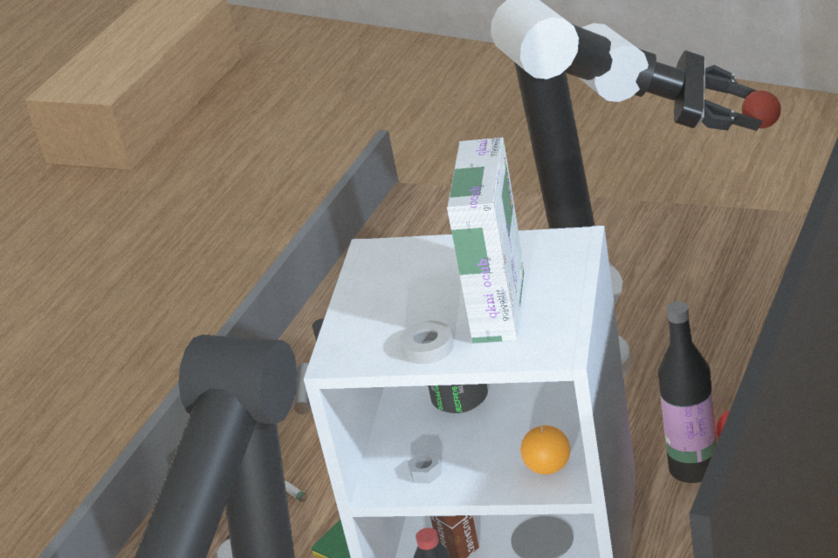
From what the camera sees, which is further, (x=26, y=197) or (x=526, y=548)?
(x=26, y=197)

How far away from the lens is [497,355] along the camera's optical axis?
205.5 centimetres

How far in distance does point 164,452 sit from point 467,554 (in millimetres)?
564

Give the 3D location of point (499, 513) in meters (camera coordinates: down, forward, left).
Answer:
(0.309, 2.164, -0.106)

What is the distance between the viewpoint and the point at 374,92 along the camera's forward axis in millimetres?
5130

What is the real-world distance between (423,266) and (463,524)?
0.396 m

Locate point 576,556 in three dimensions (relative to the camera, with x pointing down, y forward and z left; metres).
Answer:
(0.401, 2.367, -0.227)

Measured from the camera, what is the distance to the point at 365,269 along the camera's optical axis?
2268 millimetres

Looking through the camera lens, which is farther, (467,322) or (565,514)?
(565,514)

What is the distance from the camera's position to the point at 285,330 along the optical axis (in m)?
2.993

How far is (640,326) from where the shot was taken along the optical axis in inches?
111.12

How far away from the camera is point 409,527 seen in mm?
2478

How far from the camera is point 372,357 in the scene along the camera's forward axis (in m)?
2.097

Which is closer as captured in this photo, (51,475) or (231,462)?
(231,462)

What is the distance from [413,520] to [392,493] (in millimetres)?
290

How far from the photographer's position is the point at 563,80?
95.23 inches

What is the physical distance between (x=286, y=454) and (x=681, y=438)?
664 millimetres

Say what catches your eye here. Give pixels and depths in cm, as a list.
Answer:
- coaster (542, 538): 240.4 cm
- nut (427, 466): 224.0 cm
